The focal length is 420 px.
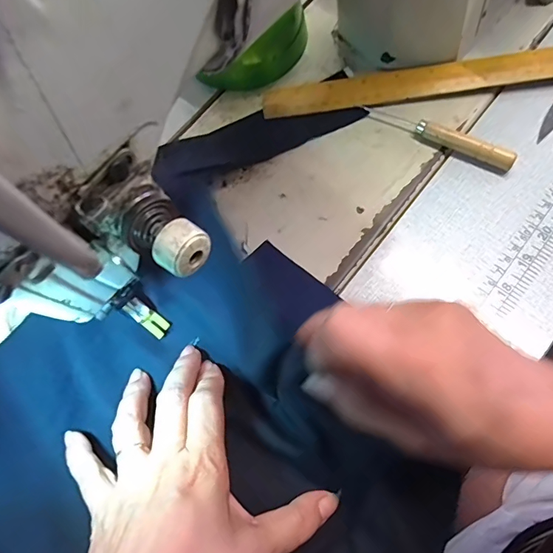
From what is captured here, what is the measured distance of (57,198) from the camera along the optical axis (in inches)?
5.58

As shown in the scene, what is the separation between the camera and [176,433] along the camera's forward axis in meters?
0.22

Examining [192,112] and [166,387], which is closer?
[166,387]

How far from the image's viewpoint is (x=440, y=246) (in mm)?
276

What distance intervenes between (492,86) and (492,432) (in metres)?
0.27

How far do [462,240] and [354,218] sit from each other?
0.07 m

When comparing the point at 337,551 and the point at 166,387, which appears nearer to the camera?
the point at 337,551

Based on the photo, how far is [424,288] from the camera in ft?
0.88

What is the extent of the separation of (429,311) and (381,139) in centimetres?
18.6

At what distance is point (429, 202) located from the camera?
0.29 m

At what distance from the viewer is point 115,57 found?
13.0 cm

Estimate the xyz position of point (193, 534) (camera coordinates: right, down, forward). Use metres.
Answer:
(-0.036, 0.114, 0.178)

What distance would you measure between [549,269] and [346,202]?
5.57 inches

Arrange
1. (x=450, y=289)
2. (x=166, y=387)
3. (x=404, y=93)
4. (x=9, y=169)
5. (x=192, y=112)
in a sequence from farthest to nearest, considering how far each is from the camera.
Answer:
(x=192, y=112) → (x=404, y=93) → (x=450, y=289) → (x=166, y=387) → (x=9, y=169)

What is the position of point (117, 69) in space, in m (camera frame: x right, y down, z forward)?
(-0.044, -0.058, 0.132)

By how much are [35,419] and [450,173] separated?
0.32 m

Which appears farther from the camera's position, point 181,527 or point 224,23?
point 181,527

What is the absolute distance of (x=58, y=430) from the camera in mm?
257

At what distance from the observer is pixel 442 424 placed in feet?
0.50

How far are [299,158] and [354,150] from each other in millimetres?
40

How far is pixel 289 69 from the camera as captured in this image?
13.93 inches

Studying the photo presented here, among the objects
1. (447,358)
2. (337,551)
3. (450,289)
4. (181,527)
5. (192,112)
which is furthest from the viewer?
(192,112)

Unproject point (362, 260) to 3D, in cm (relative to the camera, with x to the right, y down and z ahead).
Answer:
(5.9, -1.0, 28.3)
